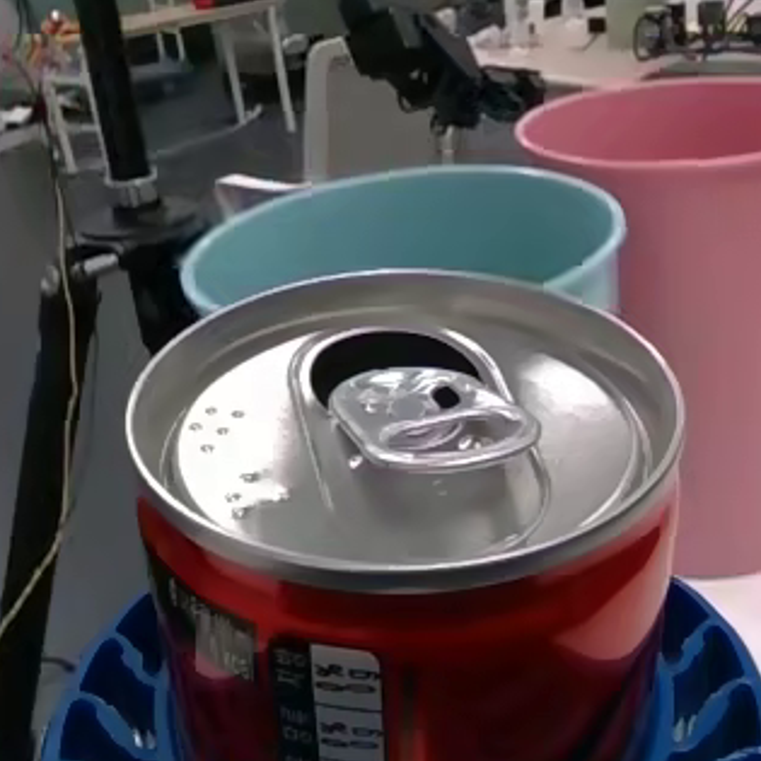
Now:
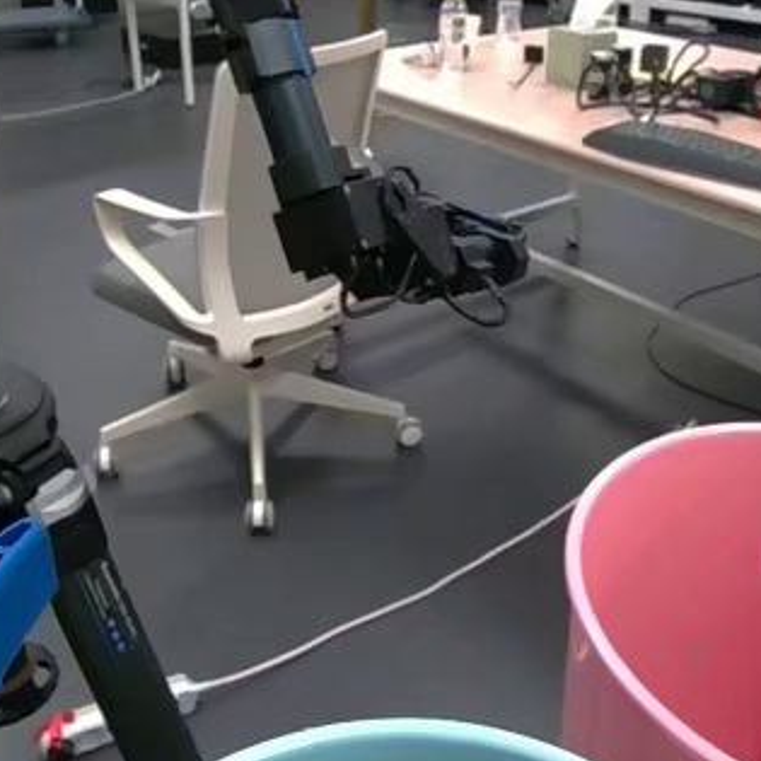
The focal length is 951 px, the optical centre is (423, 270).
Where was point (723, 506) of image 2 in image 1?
[633, 134]
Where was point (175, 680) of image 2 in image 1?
hidden
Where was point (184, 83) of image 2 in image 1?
[284, 113]
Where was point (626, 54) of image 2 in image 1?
[680, 8]
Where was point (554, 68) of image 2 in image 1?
[615, 33]
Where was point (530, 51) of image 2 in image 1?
[593, 24]
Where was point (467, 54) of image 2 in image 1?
[533, 31]
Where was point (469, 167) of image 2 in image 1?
hidden
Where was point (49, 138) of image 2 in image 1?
[167, 174]
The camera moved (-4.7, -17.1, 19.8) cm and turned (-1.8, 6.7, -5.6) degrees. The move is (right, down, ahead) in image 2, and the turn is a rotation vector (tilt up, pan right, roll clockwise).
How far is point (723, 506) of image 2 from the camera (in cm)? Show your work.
In image 1: (633, 134)
Lens distortion: small
With the camera's turn undone = (633, 134) rotated by (1.8, -6.7, 5.6) degrees = (533, 122)
Shift in y = 122 − 506 = -384 px
Pixels from centre = 122 − 270 = -148 px
Depth = (focal length × move down − pixels from centre × move ahead) ÷ shift = (951 × (-17.1) − (-148) × 19.8) ÷ (-384) = (-16262.1 − (-2930.4)) ÷ (-384) = -13331.7 ÷ (-384) = 34.7 cm
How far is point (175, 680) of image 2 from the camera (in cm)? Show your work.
In image 1: hidden, so can't triangulate
Depth by eye ≈ 150.9 cm
